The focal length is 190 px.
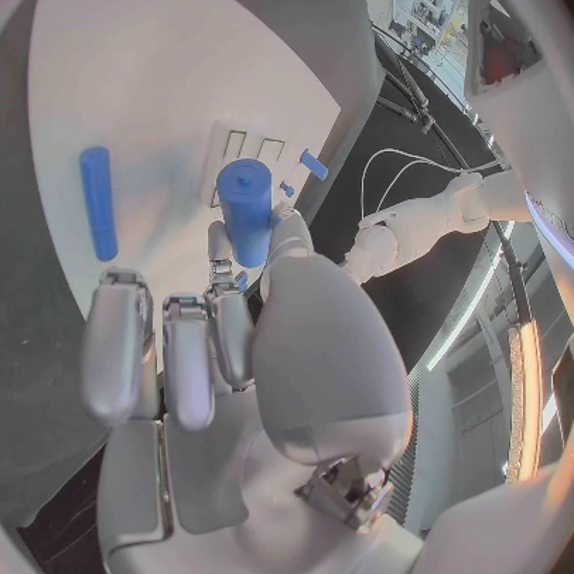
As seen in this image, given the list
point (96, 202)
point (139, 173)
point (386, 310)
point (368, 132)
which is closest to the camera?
point (96, 202)

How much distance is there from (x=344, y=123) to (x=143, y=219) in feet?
1.386

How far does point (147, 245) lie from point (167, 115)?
3.07 inches

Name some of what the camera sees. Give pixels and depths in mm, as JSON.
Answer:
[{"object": "blue peg", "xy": [98, 200], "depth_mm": 55}]

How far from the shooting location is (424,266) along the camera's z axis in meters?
0.877

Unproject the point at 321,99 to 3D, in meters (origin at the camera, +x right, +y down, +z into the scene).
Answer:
(0.053, -0.199, 0.208)

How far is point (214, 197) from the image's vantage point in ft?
0.455

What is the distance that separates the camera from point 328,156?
400 mm

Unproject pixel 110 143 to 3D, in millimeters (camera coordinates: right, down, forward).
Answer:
(-82, -55, 55)

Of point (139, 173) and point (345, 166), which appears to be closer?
point (139, 173)

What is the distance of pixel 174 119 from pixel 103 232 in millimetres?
64

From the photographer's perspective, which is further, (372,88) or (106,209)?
(372,88)

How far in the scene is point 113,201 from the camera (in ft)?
0.242

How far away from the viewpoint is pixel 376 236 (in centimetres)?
36.7

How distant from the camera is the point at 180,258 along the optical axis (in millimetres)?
164

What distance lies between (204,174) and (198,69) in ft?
0.213

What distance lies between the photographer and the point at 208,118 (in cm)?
9.9

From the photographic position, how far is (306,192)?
43.5 centimetres
